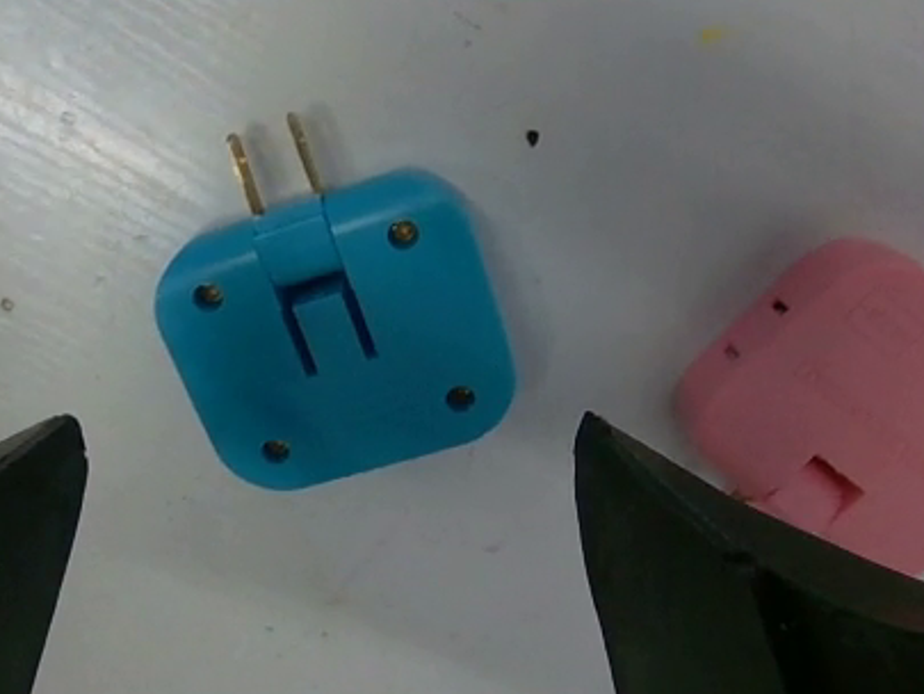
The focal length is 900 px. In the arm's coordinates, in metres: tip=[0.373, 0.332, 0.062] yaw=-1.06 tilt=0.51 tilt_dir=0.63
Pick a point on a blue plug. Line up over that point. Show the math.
Blue plug: pixel (329, 325)
Spot straight below the gripper: (341, 361)
Gap right in the picture ≈ -0.003 m
Gap up in the picture ≈ 0.007 m
Picture right, in the arm's axes = (cos(yaw), sin(yaw)) = (cos(-1.06), sin(-1.06)) = (0.489, -0.872)
Picture up, in the arm's axes = (-sin(yaw), cos(yaw)) = (0.872, 0.489)
Move = gap right × picture right + gap up × picture up = -0.003 × (0.489, -0.872) + 0.007 × (0.872, 0.489) = (0.005, 0.006) m
Goal = tip + move = (0.373, 0.332) + (0.005, 0.006) = (0.378, 0.338) m
Distance to move = √(0.005² + 0.006²) = 0.008 m
Lined up before moving (within 0.02 m)? 0.008 < 0.02, so yes
